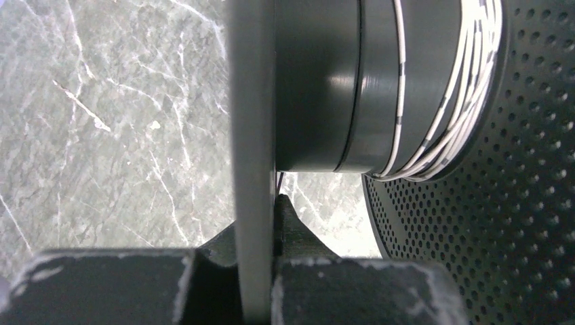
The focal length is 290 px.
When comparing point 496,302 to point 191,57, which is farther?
point 191,57

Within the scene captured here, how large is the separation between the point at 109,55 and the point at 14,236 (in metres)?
0.297

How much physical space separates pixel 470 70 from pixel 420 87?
15 millimetres

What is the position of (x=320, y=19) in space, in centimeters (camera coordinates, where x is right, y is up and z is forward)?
(0.9, 4.0, 8.1)

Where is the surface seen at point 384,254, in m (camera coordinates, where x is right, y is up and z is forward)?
(0.052, -0.047, 0.154)

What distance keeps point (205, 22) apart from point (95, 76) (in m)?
0.166

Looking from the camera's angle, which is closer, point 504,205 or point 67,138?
point 504,205

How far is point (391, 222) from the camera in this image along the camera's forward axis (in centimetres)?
14.4

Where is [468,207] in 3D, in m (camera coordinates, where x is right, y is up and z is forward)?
(0.059, -0.014, 0.095)

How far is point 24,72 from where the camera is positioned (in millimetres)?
397

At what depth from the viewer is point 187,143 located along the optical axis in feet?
1.239

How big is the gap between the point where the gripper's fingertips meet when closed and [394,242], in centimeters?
6.2

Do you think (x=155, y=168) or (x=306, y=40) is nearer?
(x=306, y=40)

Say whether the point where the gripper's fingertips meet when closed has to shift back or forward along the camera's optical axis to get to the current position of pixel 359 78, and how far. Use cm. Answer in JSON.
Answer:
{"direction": "back", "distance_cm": 6.6}

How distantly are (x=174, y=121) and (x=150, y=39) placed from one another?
0.358 feet

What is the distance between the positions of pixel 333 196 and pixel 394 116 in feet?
0.919

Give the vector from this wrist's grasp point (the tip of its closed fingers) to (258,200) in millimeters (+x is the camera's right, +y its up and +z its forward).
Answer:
(2, 13, -109)

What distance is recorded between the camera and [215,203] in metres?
0.379

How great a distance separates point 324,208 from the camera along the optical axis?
0.363m

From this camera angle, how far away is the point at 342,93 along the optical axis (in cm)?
8.4

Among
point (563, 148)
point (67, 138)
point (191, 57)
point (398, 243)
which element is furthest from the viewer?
point (67, 138)

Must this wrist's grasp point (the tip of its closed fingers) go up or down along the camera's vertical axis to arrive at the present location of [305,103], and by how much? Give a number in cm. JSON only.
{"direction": "up", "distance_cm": 3.5}

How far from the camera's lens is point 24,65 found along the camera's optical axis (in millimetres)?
396

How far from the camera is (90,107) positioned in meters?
0.390

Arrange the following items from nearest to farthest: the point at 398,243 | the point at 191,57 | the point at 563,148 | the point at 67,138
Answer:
the point at 563,148 → the point at 398,243 → the point at 191,57 → the point at 67,138

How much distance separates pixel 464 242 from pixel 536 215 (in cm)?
2.7

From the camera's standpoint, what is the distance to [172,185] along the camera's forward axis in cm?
38.4
